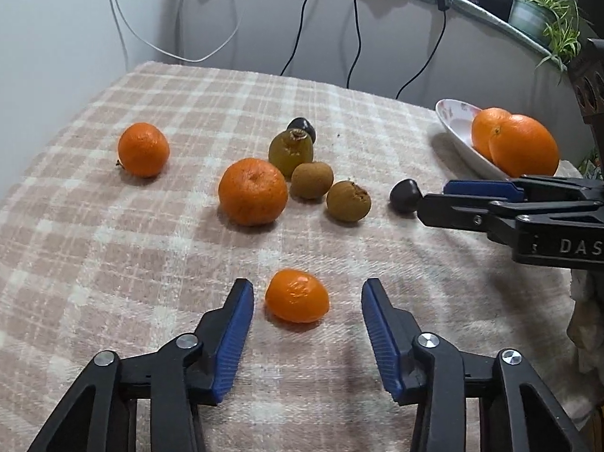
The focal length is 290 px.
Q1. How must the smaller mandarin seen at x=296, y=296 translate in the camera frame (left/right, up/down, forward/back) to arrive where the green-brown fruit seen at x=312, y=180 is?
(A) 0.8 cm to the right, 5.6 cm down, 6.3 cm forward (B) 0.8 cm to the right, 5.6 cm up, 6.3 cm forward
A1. B

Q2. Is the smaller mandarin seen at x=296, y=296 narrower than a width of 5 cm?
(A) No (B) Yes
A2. B

